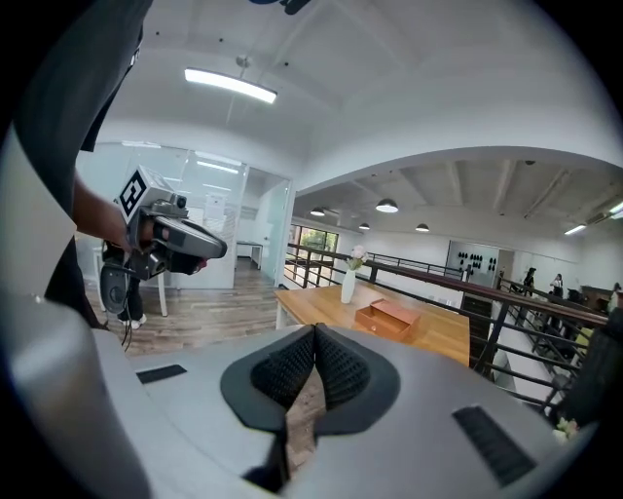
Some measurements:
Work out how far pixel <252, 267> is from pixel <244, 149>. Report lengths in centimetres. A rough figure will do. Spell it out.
Three hundred sixty-nine centimetres.
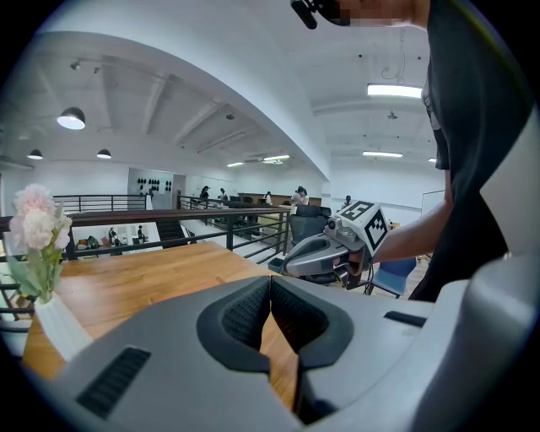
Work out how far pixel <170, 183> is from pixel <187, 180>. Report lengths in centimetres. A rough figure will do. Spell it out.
One hundred sixteen centimetres.
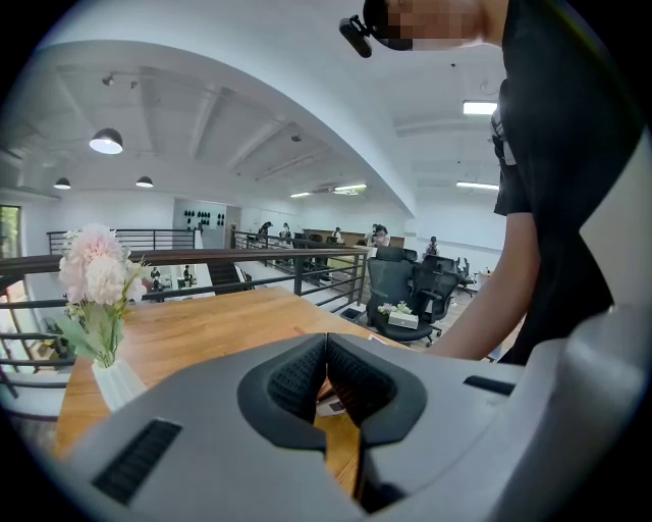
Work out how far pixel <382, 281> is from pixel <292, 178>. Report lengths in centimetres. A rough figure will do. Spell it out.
Six hundred twenty-one centimetres.
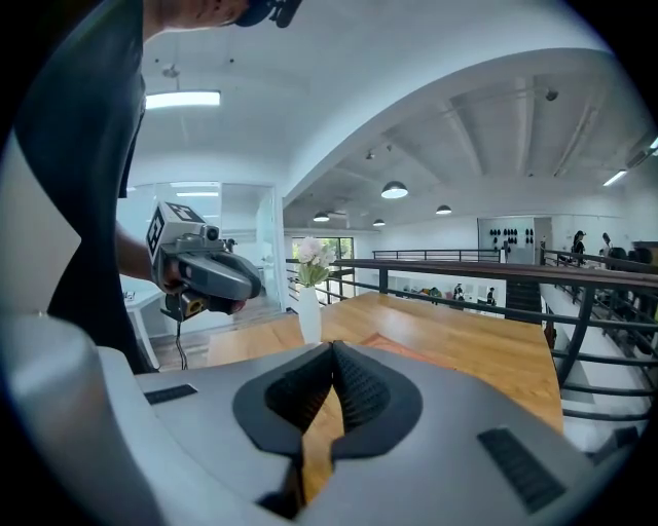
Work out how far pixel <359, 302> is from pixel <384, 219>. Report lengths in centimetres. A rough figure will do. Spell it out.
Six hundred eighty-four centimetres.
